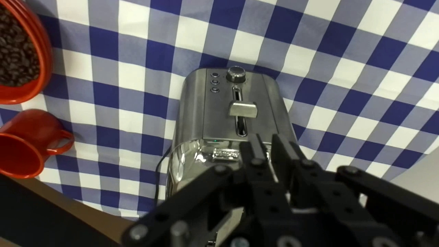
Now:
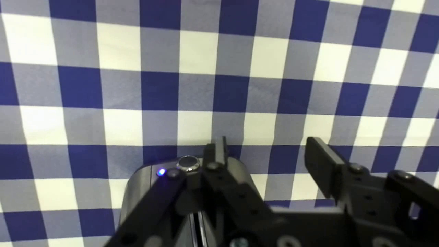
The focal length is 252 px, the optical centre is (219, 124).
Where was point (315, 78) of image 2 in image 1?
[359, 26]
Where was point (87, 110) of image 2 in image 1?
[167, 14]
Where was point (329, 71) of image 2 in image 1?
[374, 23]
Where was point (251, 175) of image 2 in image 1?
[283, 97]
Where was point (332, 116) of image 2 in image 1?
[363, 65]
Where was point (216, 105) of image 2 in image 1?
[268, 33]
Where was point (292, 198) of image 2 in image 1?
[308, 126]
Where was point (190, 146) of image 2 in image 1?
[238, 62]
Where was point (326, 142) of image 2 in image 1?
[350, 86]
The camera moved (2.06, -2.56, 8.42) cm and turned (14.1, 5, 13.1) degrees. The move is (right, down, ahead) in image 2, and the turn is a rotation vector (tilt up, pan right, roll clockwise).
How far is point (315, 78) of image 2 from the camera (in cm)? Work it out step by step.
Match in image 1: (359, 26)
Lens distortion: small
Corrected for the turn = (359, 26) rotated by (-14.1, -5, -13.1) degrees = (307, 71)
Parallax in x = 307 - 315 = -8 px, too small to triangulate
Depth by eye ≈ 30.5 cm
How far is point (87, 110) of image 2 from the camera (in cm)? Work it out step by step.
Match in image 1: (167, 14)
Lens distortion: small
Corrected for the turn = (167, 14) rotated by (-14.1, -5, -13.1) degrees = (132, 96)
Parallax in x = 132 - 87 = 45 px
Pixels from centre = 132 - 219 = -87 px
Depth = (focal length * move right - pixels from centre * move ahead) / parallax = (252 * 2.06 - (-87) * 8.42) / 45 = (519.12 - (-732.54)) / 45 = 1251.66 / 45 = 27.8 cm
